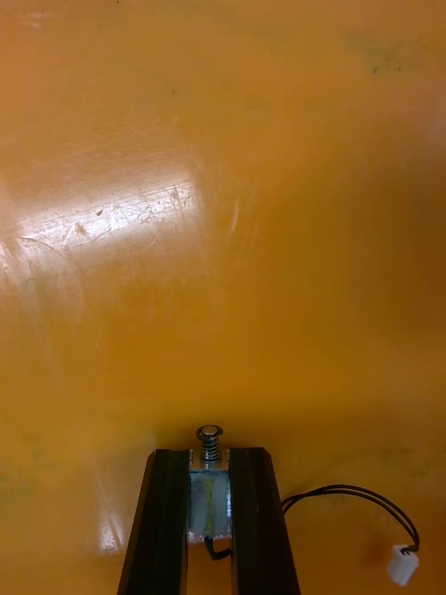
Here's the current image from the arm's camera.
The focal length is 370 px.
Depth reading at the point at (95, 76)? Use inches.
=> 3.3
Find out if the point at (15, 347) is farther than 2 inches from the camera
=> yes
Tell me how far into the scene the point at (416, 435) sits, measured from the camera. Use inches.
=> 3.8
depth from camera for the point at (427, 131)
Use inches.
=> 3.3
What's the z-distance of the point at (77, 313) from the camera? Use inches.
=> 3.7
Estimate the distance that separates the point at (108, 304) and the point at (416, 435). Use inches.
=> 3.5
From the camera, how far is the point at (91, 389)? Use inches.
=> 3.9
